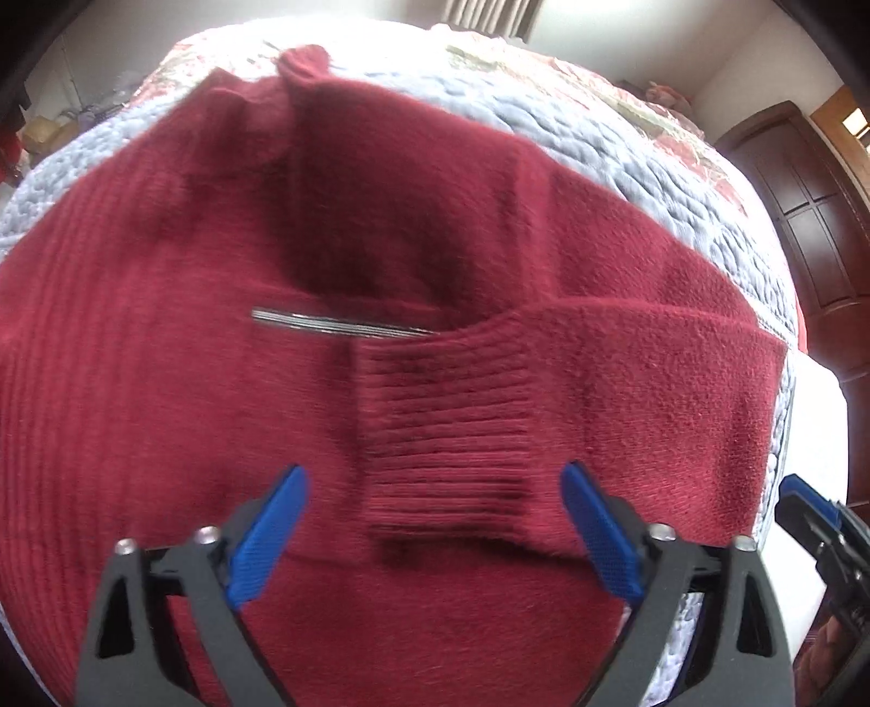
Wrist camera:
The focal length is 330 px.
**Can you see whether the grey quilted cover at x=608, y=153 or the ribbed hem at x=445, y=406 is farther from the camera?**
The grey quilted cover

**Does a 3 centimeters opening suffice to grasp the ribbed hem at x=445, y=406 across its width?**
No

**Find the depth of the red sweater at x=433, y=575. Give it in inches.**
4.4 inches

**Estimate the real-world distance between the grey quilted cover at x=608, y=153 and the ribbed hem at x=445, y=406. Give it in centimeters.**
17.0 centimeters

